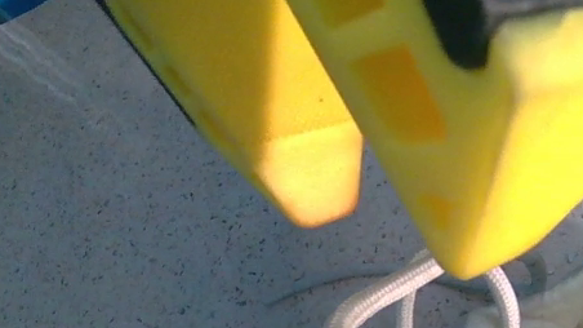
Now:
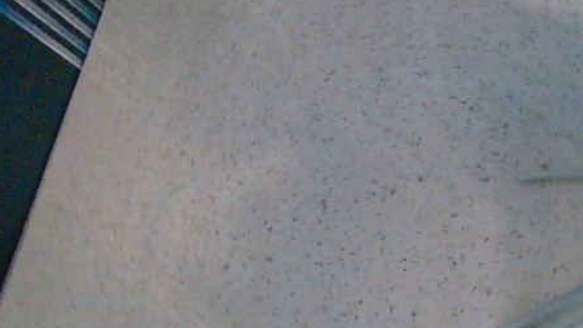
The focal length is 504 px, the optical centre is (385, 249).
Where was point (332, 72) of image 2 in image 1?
[105, 204]
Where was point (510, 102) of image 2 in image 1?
[266, 216]
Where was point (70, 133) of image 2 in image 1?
out of view
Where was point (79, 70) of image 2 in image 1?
out of view
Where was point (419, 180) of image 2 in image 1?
[182, 312]
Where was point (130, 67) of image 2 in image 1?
out of view
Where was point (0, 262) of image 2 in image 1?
out of view
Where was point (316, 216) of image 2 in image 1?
out of view
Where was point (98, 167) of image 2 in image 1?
out of view
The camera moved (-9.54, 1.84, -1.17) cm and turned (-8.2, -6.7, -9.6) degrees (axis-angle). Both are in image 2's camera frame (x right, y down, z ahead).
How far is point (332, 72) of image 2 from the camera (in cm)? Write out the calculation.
In image 1: (105, 204)
Lens distortion: small
Without the rotation = (105, 204) rotated by (8.2, 6.7, 9.6) degrees = (188, 94)
Parallax in x = 188 - 332 = -144 px
Pixels from centre = 188 - 385 = -197 px
Depth = (focal length * move right - pixels from centre * move ahead) / parallax = (504 * (-9.54) - (-197) * (-1.17)) / (-144) = (-4808.16 - 230.49) / (-144) = -5038.65 / (-144) = 35.0 cm
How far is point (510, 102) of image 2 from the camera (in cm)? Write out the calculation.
In image 1: (266, 216)
Lens distortion: small
Without the rotation = (266, 216) rotated by (8.2, 6.7, 9.6) degrees = (338, 129)
Parallax in x = 338 - 510 = -172 px
Pixels from centre = 338 - 385 = -47 px
Depth = (focal length * move right - pixels from centre * move ahead) / parallax = (504 * (-9.54) - (-47) * (-1.17)) / (-172) = (-4808.16 - 54.99) / (-172) = -4863.15 / (-172) = 28.3 cm
